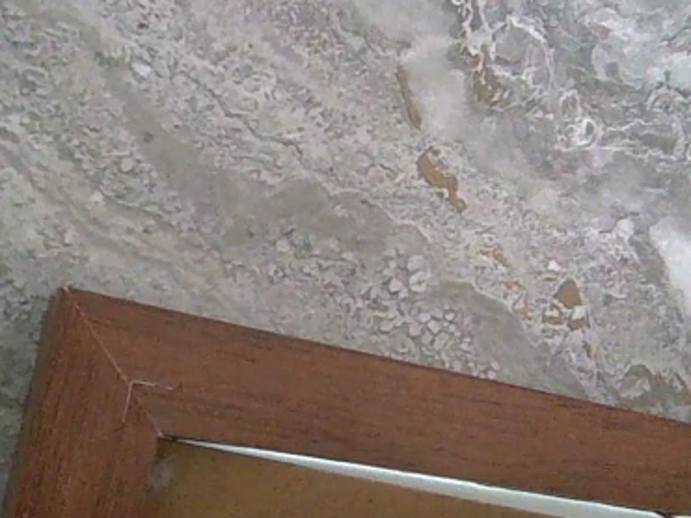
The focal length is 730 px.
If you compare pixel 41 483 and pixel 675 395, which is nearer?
pixel 41 483

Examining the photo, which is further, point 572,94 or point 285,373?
point 572,94

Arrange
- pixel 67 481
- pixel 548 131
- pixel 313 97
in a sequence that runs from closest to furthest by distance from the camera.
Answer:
pixel 67 481 → pixel 313 97 → pixel 548 131

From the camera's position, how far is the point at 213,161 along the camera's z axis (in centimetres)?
10.9

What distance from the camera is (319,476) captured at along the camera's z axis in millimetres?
89

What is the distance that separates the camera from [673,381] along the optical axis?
5.83 inches

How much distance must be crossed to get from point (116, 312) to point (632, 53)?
114 mm

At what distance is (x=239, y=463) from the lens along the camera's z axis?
0.085 m

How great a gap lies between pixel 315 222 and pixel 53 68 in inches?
1.76

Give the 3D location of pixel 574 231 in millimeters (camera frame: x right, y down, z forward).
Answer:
(42, -5, 140)

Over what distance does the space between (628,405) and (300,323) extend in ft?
0.225

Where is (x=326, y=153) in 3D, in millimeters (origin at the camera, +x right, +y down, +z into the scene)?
(-3, -17, 118)

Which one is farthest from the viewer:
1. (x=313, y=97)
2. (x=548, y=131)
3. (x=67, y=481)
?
(x=548, y=131)

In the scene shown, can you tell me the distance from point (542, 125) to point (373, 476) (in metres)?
0.077

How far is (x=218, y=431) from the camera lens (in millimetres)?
84

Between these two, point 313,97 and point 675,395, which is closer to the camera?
point 313,97

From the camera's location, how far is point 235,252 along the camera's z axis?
0.109 metres

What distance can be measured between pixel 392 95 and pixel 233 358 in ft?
0.184

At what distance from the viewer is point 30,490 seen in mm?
79

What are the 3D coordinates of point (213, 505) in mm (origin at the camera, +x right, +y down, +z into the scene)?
(-16, 29, 84)

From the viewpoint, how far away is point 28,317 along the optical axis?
0.094 meters

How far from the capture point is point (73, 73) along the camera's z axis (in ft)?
0.329
